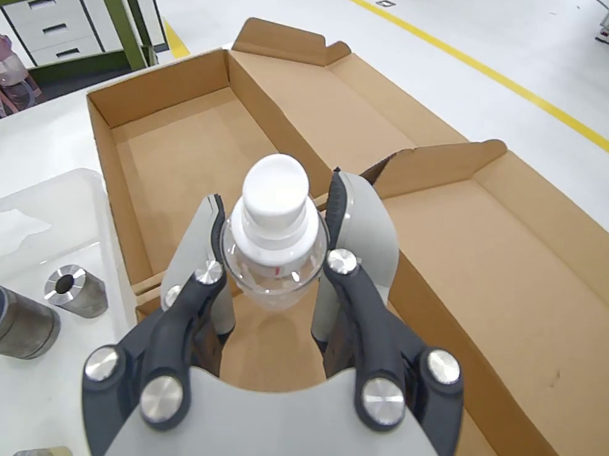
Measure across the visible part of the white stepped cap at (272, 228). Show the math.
Actual size: about 3.5 cm
Edges: (259, 265), (297, 162)
Size in pixels = sqrt((297 - 259)^2 + (265 - 162)^2) = 110 px
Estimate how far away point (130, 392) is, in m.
0.066
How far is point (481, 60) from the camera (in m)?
1.660
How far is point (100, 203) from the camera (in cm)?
25.9
